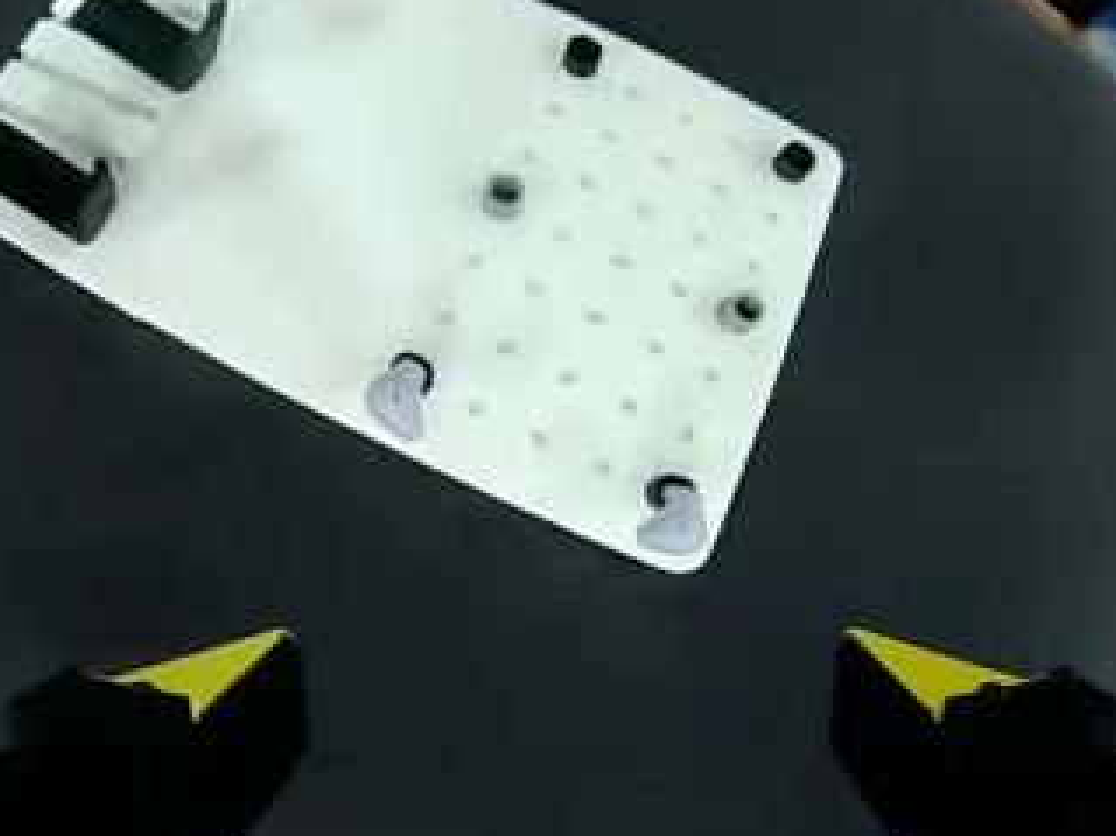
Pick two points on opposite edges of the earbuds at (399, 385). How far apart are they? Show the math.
Physical size ≈ 2.1 cm
Edge pixels: (390, 436), (406, 353)
Apparent size = √((406 - 390)² + (436 - 353)²) = 85 px
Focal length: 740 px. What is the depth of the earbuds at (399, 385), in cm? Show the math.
Distance = focal length · physical size / apparent size = 740 · 2.1 / 85 = 18.3 cm
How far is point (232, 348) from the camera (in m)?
0.197
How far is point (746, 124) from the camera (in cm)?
24.6
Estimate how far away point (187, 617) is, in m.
0.185
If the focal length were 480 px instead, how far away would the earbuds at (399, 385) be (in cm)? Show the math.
Distance = focal length · physical size / apparent size = 480 · 2.1 / 85 = 11.9 cm
